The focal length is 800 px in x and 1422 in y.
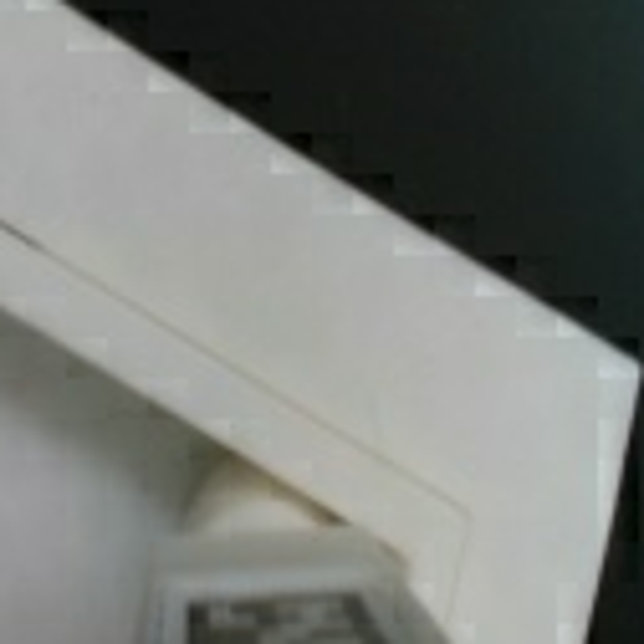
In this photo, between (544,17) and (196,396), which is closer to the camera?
(196,396)

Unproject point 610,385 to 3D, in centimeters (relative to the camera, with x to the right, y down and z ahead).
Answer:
(4.2, 0.5, 12.5)

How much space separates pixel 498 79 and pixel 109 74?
71 mm

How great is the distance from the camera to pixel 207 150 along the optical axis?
0.12 m

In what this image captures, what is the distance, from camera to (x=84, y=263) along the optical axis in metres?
0.12

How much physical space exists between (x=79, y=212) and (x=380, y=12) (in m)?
0.06

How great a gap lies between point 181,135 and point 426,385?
0.04 metres

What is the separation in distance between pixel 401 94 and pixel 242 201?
4.2cm

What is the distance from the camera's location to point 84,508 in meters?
0.14

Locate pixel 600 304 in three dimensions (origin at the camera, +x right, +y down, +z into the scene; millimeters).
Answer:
(50, -2, 154)

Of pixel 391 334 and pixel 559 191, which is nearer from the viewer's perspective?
pixel 391 334

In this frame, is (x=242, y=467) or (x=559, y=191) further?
(x=559, y=191)

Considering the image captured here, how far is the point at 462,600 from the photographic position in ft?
0.41

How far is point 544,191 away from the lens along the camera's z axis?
15.2 centimetres

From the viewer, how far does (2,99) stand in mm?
115

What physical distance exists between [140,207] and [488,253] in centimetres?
6.6

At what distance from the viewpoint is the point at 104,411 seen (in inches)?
5.69

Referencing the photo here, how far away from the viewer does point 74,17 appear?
0.12 metres

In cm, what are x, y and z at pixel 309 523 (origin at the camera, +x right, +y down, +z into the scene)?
(-0.2, 1.7, 12.3)

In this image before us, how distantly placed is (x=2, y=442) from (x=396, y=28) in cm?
8.3

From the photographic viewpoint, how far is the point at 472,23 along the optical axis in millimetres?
149
